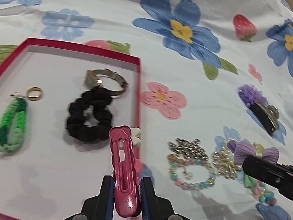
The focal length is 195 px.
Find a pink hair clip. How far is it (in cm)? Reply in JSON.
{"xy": [123, 178], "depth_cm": 11.8}
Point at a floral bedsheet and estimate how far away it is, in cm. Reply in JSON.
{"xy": [104, 20], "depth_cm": 38.0}
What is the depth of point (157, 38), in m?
0.413
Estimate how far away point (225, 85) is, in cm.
41.1
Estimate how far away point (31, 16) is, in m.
0.327
